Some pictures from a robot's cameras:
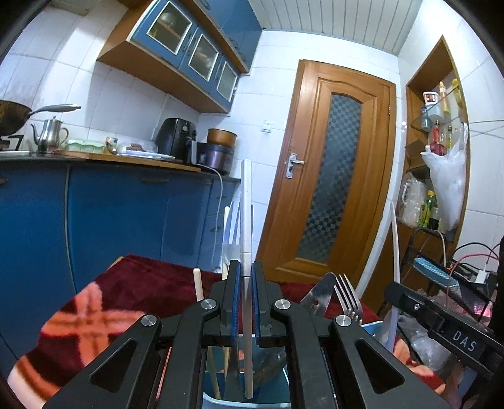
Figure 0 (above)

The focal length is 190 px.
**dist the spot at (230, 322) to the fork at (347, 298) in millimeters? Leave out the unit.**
134

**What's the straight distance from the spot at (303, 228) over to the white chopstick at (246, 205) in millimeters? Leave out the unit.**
1273

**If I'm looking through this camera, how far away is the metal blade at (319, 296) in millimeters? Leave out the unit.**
129

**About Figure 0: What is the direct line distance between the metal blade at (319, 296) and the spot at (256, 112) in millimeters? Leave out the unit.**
1553

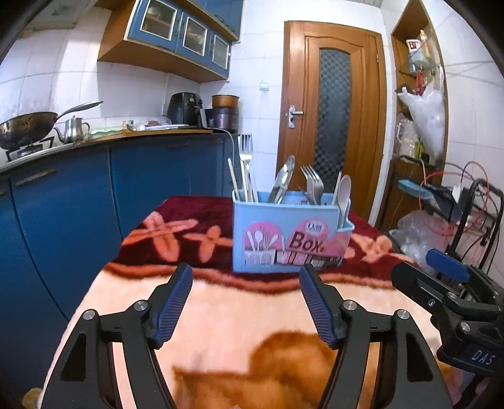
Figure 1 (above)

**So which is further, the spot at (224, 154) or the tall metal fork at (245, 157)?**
spot at (224, 154)

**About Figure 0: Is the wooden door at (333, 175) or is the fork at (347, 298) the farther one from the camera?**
wooden door

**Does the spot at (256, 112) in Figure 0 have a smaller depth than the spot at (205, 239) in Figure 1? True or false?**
False.

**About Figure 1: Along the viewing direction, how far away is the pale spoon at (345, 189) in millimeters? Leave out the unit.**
289

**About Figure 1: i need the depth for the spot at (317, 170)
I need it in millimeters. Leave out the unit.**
1435

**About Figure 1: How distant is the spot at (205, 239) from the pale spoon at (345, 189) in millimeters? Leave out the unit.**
260

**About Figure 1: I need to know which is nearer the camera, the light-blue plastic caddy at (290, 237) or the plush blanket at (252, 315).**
plush blanket

